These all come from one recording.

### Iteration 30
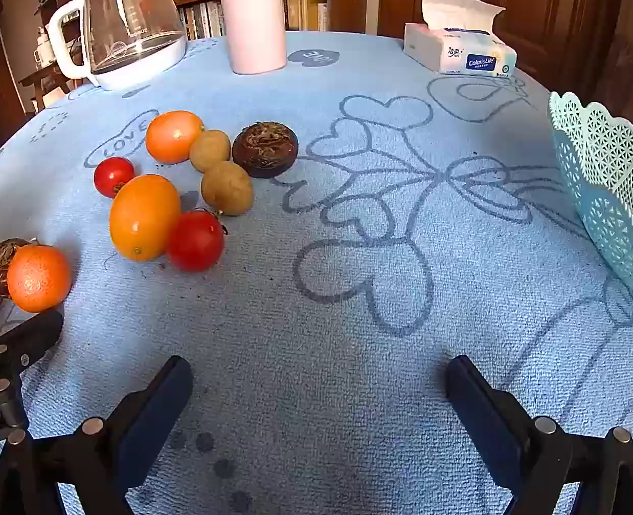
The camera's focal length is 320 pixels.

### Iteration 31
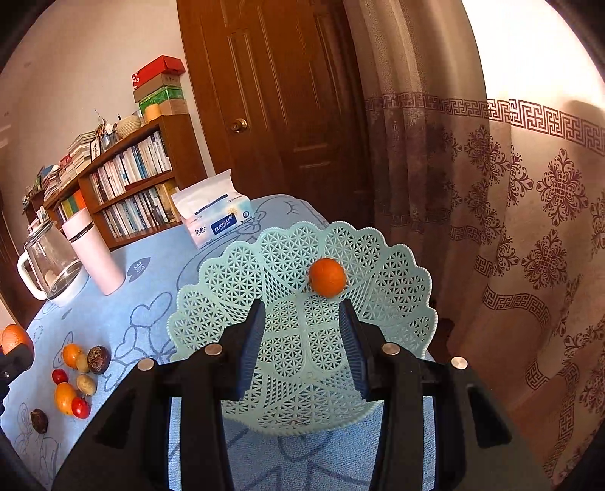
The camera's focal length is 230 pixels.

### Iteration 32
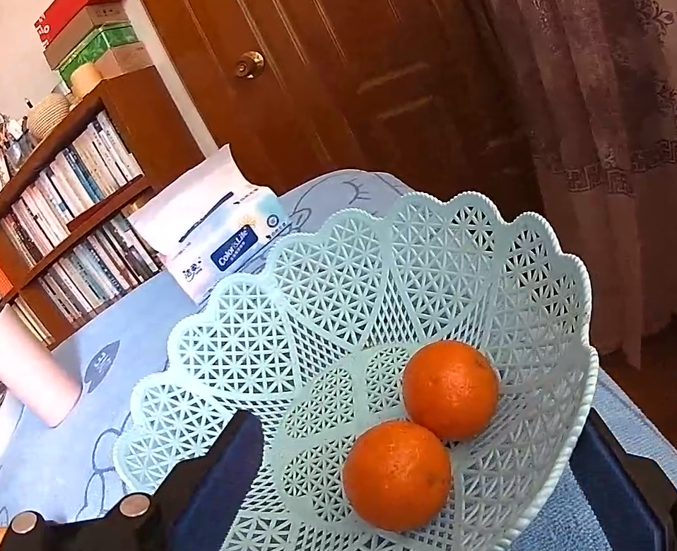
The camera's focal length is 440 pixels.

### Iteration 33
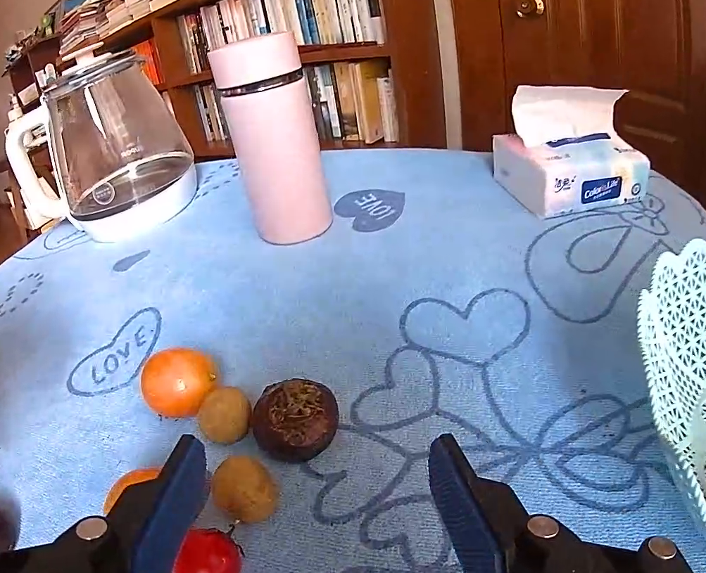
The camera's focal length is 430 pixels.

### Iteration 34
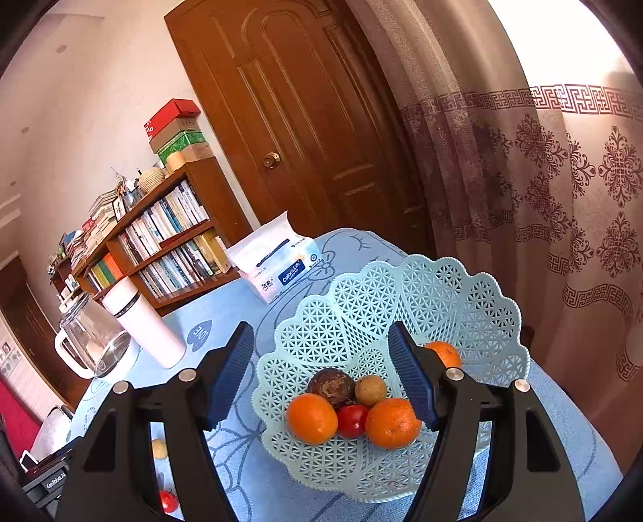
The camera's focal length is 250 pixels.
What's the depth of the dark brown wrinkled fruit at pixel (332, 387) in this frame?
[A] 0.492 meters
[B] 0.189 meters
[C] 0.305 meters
[B] 0.189 meters
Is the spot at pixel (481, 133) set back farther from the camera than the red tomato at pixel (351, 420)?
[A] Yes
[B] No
[A] Yes
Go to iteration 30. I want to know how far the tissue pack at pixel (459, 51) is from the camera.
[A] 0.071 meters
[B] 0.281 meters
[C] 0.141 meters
[B] 0.281 meters
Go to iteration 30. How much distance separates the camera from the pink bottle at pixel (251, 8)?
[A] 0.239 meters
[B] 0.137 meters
[A] 0.239 meters
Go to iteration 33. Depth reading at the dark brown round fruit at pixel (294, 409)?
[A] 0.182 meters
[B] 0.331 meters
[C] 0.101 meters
[A] 0.182 meters
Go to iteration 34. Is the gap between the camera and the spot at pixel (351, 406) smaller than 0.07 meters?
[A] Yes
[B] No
[B] No
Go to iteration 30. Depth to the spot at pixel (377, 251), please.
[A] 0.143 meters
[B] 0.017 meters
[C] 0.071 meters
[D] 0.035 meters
[A] 0.143 meters
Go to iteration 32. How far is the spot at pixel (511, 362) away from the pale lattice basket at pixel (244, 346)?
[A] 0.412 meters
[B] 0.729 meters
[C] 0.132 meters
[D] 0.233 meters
[C] 0.132 meters
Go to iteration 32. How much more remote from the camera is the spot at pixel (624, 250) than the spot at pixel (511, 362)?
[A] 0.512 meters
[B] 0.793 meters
[A] 0.512 meters
